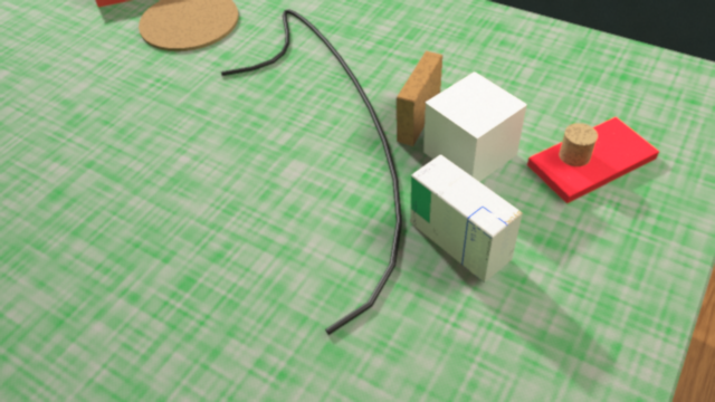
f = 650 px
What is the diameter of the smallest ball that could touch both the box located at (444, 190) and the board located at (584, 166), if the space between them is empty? 65 millimetres
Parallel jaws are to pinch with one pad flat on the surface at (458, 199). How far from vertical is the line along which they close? 0 degrees
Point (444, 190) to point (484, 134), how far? 59 millimetres
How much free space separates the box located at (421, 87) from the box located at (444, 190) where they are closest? 59 millimetres
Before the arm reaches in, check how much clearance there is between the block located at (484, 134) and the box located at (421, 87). 10 millimetres
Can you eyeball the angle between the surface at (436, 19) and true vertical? 90 degrees
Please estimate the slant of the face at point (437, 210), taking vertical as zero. 0 degrees
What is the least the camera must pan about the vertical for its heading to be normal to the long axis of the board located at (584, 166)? 29 degrees
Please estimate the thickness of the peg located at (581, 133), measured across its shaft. 22 millimetres
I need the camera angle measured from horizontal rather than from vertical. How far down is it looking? 49 degrees
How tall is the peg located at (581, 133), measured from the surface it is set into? 22 millimetres
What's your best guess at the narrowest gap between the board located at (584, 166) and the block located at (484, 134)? 12 millimetres
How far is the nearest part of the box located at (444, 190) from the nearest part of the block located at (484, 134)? 28 millimetres
